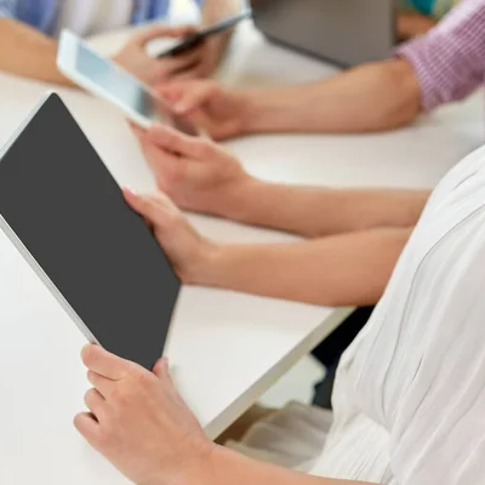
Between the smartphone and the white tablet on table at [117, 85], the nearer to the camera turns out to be the white tablet on table.
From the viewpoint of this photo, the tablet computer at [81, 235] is 3.6 feet away.
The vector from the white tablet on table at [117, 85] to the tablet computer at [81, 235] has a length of 1.1 feet.
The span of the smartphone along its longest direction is 0.4 feet.
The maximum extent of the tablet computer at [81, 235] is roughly 0.8 feet.
